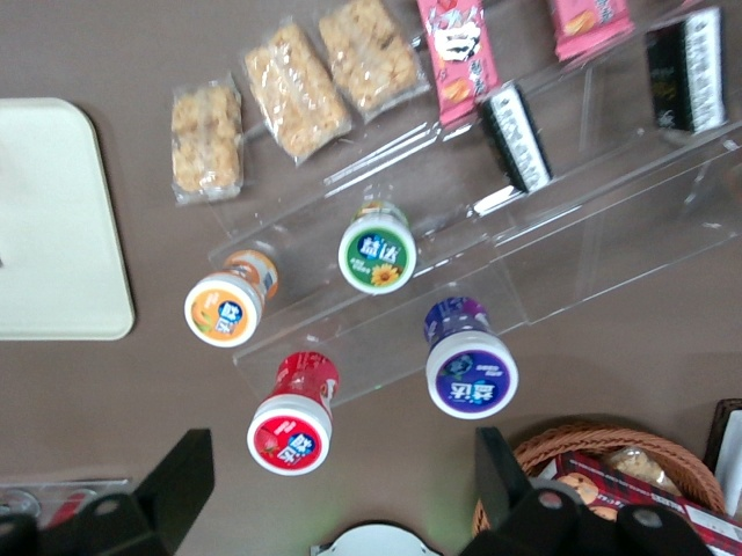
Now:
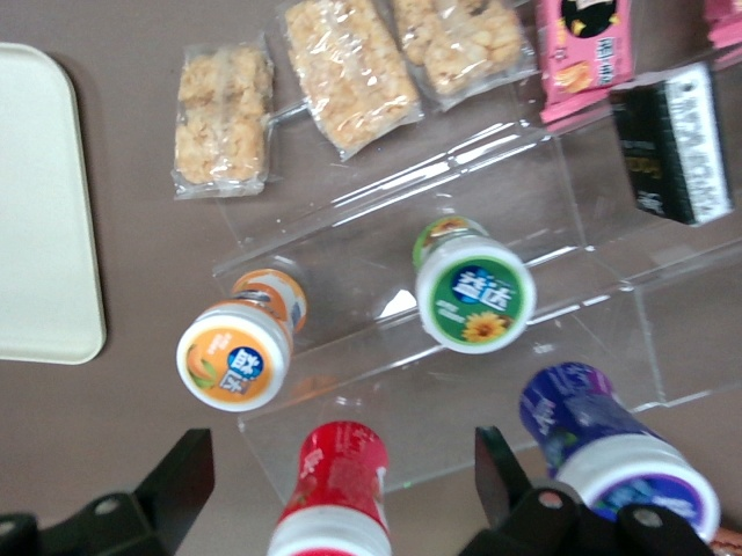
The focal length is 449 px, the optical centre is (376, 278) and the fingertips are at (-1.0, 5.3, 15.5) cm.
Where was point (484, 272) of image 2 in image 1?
[378, 237]
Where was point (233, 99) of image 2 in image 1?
[212, 126]
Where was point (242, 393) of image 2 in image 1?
[231, 333]
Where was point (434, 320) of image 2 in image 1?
[350, 272]
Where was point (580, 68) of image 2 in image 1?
[459, 83]
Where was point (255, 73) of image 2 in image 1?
[226, 105]
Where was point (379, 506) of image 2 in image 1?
[324, 398]
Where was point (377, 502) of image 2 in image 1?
[322, 395]
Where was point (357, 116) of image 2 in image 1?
[303, 131]
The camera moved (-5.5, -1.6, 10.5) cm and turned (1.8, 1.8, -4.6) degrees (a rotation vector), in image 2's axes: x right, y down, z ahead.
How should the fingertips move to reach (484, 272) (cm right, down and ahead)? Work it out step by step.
In image 1: (378, 237)
Lens distortion: small
Corrected for the turn = (378, 237) rotated by (-1.8, -1.8, 4.6) degrees = (367, 251)
Shift in x = 367 − 484 = -117 px
Pixels from centre = 367 − 376 = -9 px
Depth = (focal length × move right − pixels from centre × move ahead) / shift = (449 × (-5.5) − (-9) × 10.5) / (-117) = (-2469.5 − (-94.5)) / (-117) = -2375 / (-117) = 20.3 cm
Right of the camera = (x − centre x) × depth / focal length = (484 − 376) × 20.3 / 449 = 4.9 cm
Down from the camera = (y − centre y) × depth / focal length = (272 − 278) × 20.3 / 449 = -0.3 cm
Offset = (right, down, depth) − fingertips = (4.9, -0.3, 20.3) − (-1.0, 5.3, 15.5) = (5.9, -5.6, 4.8) cm
Between the fingers? no
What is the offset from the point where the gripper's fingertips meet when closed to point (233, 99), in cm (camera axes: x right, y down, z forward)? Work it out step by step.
In image 1: (212, 126)
Lens distortion: small
Corrected for the turn = (212, 126) rotated by (-1.8, -1.8, 4.6) degrees = (210, 127)
Shift in y = 127 − 99 = 28 px
Pixels from centre = 127 − 278 = -151 px
Depth = (focal length × move down − pixels from centre × move ahead) / shift = (449 × (-1.6) − (-151) × 10.5) / 28 = (-718.4 − (-1585.5)) / 28 = 867.1 / 28 = 31.0 cm
Right of the camera ≈ -10.0 cm
Down from the camera ≈ -12.6 cm
Offset = (right, down, depth) − fingertips = (-10.0, -12.6, 31.0) − (-1.0, 5.3, 15.5) = (-9.0, -17.9, 15.5) cm
Between the fingers? no
